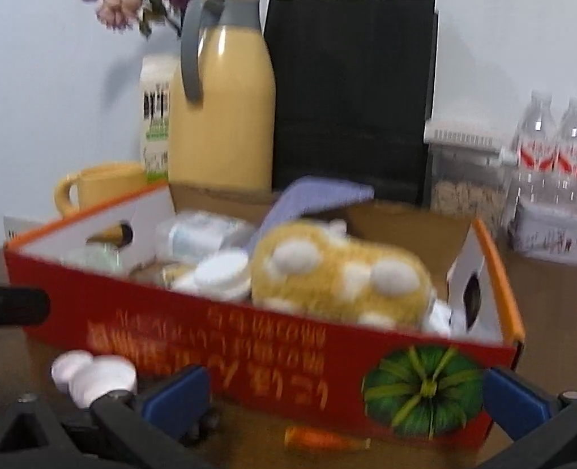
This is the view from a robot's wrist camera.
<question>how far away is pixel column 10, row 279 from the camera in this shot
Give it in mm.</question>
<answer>256 mm</answer>
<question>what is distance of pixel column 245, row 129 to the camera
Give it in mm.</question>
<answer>494 mm</answer>
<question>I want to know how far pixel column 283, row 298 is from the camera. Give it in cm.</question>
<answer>21.4 cm</answer>
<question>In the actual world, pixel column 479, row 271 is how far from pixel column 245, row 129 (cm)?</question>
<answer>32.4 cm</answer>
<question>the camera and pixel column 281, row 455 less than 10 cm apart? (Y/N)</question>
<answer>N</answer>
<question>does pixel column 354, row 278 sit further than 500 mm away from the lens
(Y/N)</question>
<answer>N</answer>
